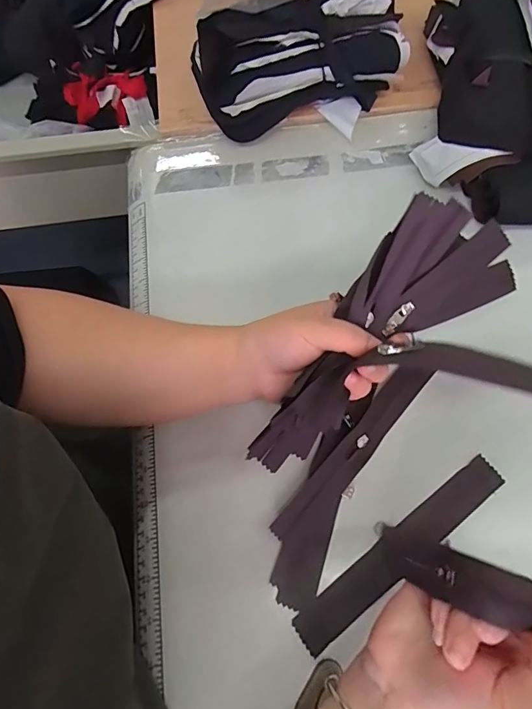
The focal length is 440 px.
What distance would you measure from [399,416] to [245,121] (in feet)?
1.13

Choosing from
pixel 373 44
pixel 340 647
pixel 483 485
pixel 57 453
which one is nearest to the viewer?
pixel 57 453

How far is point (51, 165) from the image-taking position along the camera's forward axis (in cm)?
51.3

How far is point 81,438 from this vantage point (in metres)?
0.49

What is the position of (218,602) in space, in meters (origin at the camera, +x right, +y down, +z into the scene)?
(-0.034, 0.172, 0.341)

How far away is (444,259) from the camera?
0.32m

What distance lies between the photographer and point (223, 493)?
36.3cm

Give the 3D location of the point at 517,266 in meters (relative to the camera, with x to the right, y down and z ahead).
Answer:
(0.238, -0.086, 0.413)

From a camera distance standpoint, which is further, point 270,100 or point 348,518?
point 270,100

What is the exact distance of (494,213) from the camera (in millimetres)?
412

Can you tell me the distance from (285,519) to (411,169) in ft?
1.23

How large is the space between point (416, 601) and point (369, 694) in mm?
52

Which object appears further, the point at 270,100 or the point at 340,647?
the point at 270,100

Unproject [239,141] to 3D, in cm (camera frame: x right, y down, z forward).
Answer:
(-3.1, -24.5, 47.7)

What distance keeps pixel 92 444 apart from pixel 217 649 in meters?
0.24

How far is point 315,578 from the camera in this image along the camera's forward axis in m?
0.34

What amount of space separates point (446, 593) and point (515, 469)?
158mm

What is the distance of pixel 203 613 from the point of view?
339mm

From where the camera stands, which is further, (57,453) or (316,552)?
(316,552)

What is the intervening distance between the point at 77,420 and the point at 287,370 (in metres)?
0.17

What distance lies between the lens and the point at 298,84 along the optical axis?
445mm

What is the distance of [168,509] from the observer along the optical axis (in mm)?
359

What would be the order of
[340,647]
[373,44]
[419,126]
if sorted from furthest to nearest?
[419,126], [373,44], [340,647]
